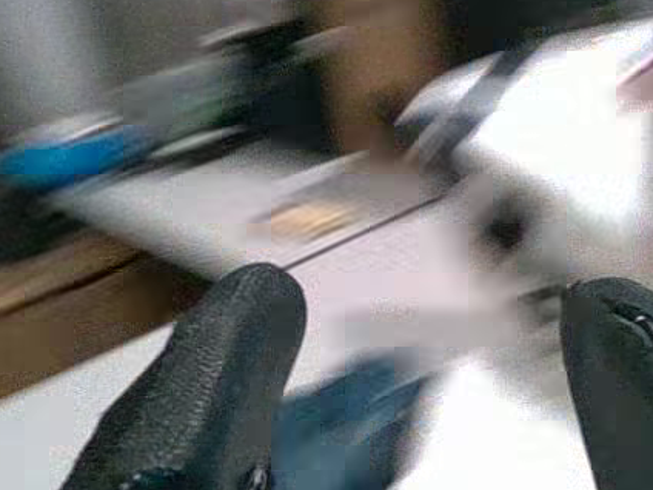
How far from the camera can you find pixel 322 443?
1.174ft

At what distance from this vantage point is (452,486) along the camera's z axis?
24.4 centimetres

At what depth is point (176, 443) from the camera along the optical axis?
0.061 meters

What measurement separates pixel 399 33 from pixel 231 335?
0.878 m

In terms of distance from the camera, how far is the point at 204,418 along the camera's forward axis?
6.4cm

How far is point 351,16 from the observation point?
94.5 centimetres

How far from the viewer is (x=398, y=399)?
36.0cm

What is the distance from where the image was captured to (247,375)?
73 millimetres

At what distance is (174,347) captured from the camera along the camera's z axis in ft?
0.246

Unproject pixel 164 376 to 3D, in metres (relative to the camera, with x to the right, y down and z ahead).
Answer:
(-0.018, 0.014, 0.069)

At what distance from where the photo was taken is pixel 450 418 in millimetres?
269

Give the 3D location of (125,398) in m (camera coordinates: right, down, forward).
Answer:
(-0.021, 0.016, 0.068)

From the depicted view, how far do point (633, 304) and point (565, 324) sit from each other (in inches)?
0.84

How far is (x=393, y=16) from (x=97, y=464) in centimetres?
90.6

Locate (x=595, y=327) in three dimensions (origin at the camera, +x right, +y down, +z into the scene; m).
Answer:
(0.038, 0.012, 0.086)
